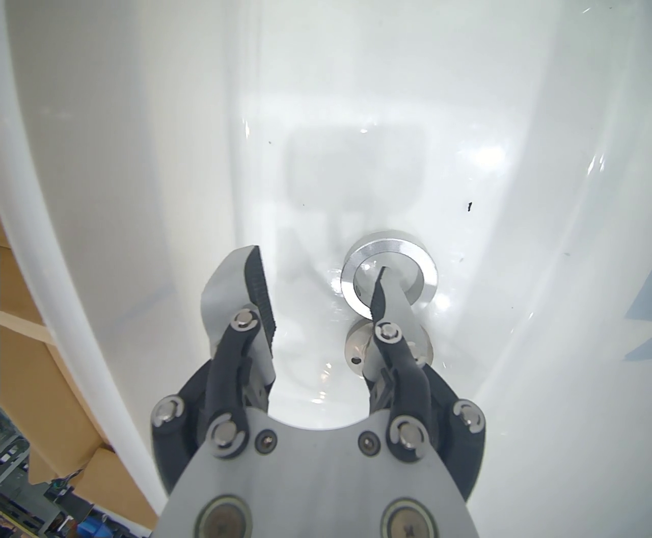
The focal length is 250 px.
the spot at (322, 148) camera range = 12 cm
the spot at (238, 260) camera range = 11 cm
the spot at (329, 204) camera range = 13 cm
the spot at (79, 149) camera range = 14 cm
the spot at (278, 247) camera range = 15 cm
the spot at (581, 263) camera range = 12 cm
